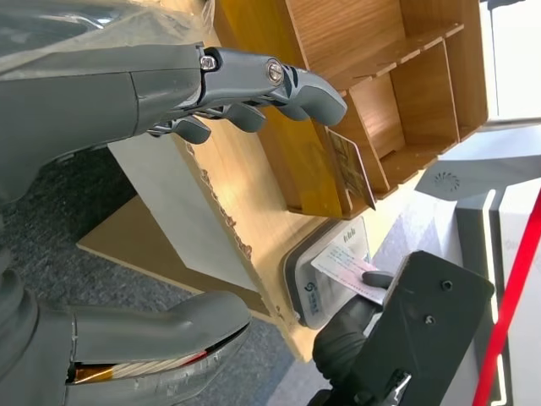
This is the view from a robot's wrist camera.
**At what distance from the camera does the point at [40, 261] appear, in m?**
0.836 meters.

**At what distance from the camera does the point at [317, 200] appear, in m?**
0.319 meters.

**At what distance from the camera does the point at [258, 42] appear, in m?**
0.255 meters.

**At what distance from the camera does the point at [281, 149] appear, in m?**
0.308 meters.

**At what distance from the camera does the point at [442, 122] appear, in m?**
0.340 meters.

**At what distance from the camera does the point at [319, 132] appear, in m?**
0.274 meters.

